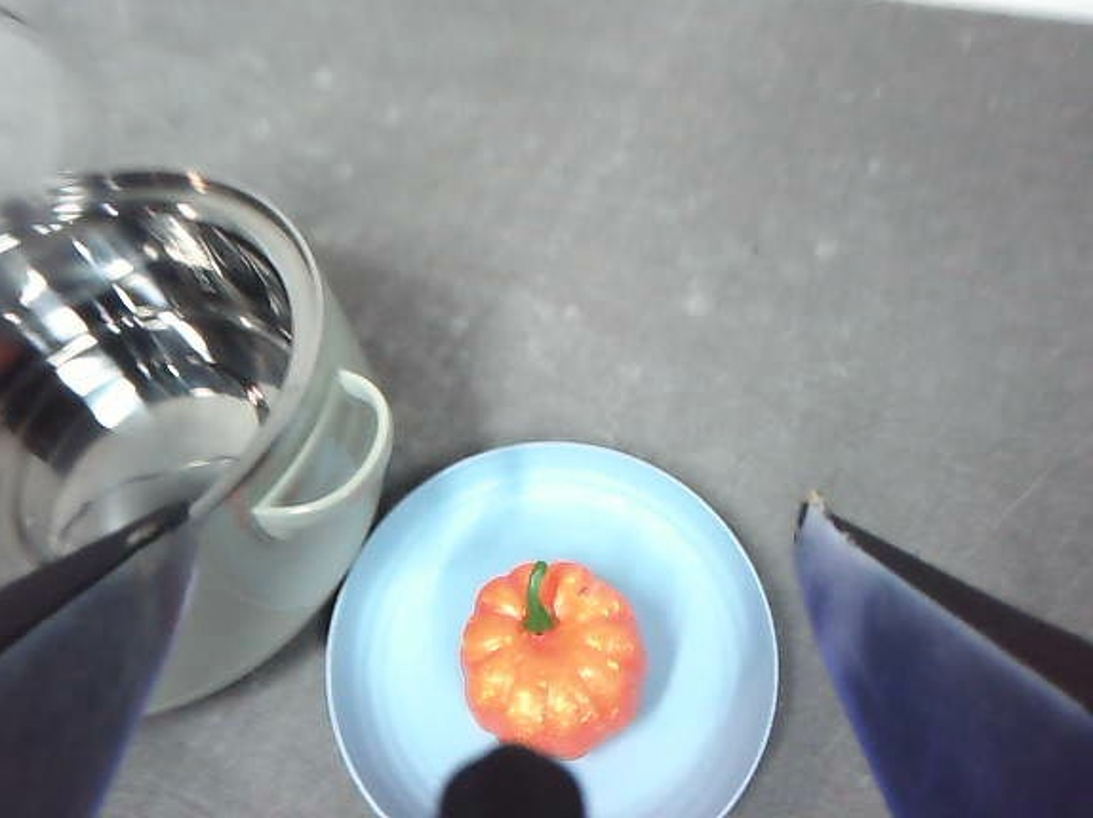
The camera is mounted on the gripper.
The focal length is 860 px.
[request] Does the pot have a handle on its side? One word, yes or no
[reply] Yes
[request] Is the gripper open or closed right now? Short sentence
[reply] The gripper is open, with its fingers spread wide apart.
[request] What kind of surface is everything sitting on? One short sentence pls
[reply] It's a plain grey, slightly mottled flat surface.
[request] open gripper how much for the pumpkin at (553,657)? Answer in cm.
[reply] about 7.4 centimetres
